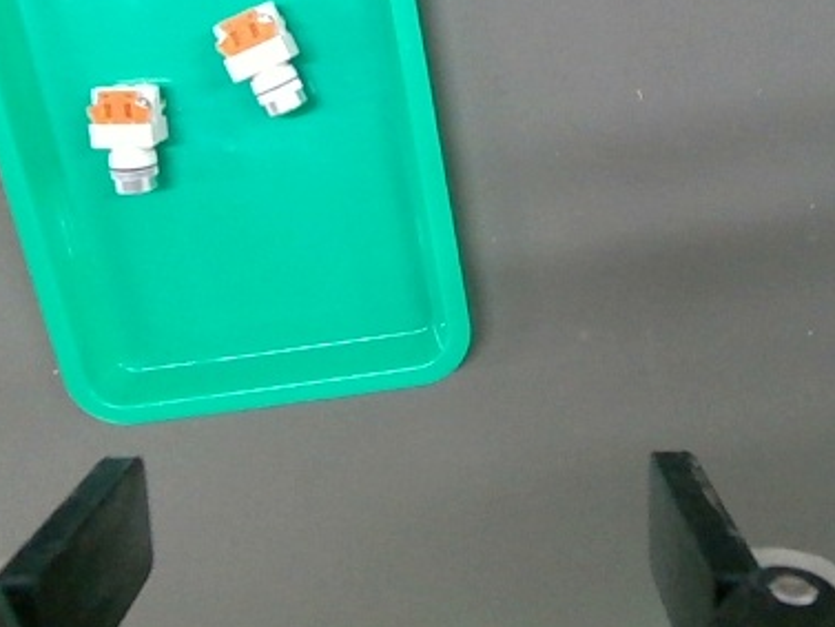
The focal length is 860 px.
Looking at the image, how far left or right of the fingertips is the green tray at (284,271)? -> Left: 10.2 cm
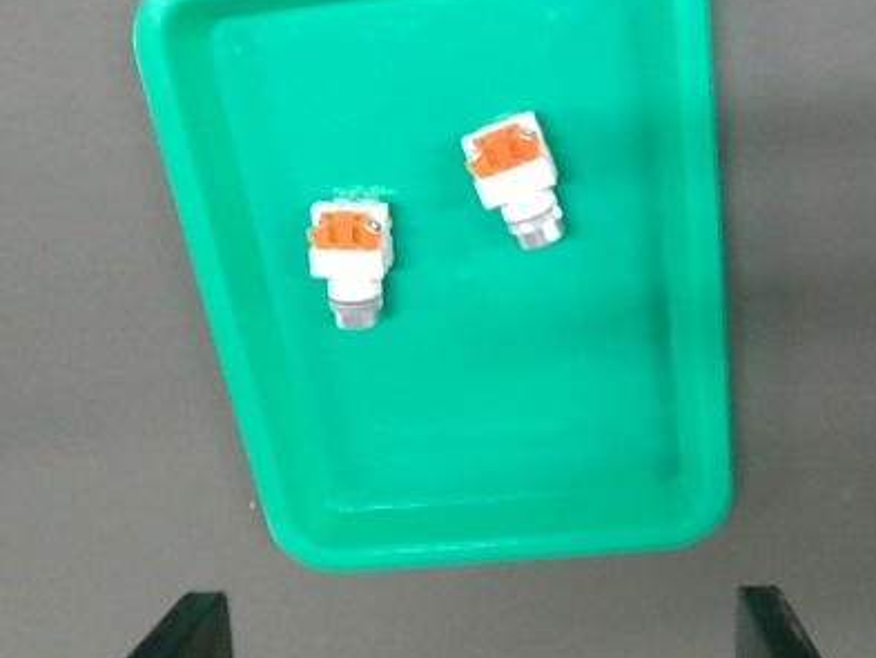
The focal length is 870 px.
Looking at the image, how far left or right of the fingertips is the green tray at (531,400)? -> Right: 0.4 cm
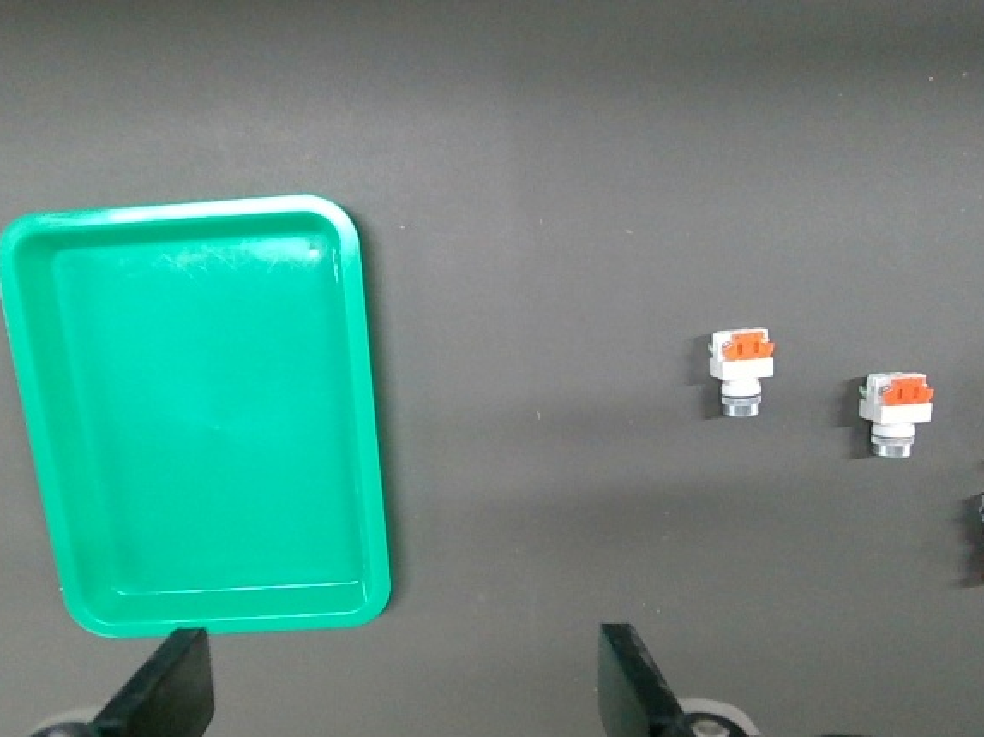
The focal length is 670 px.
Looking at the image, how far left or right of the fingertips is the green tray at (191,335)? -> Left: 18.9 cm
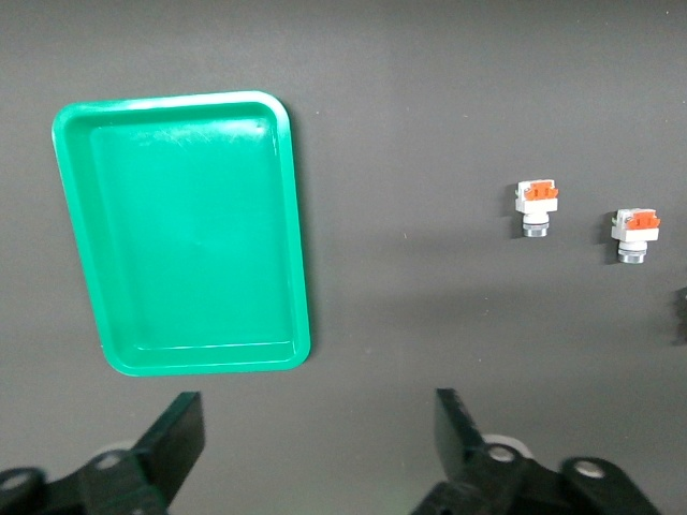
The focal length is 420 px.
Looking at the image, how far left or right of the fingertips is the green tray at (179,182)? -> Left: 18.9 cm
